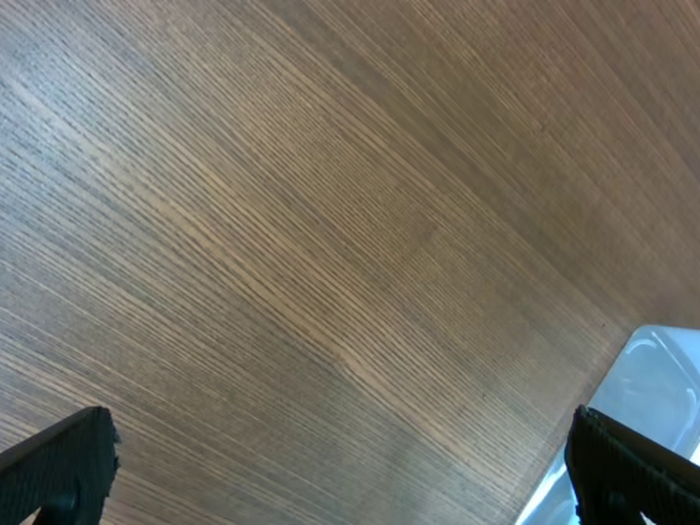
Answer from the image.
* **the point at (304, 96) observed depth:** 24 cm.
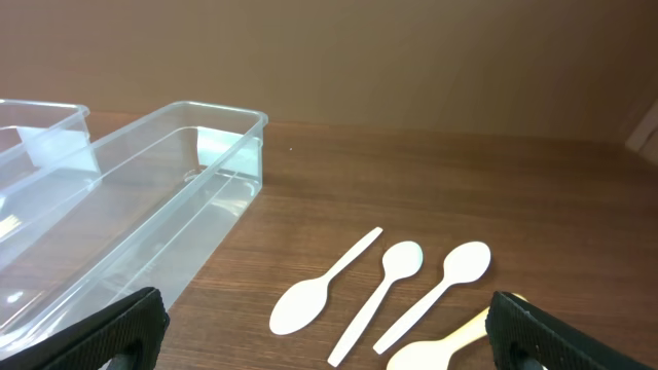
* **the point at (96, 301) observed depth:** 20 cm.
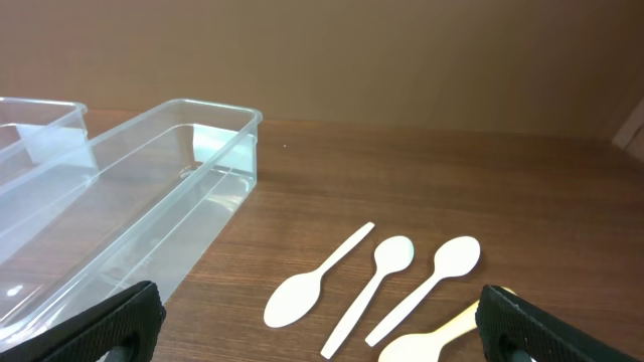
* **the point at (78, 137) observed depth:** 39 cm.
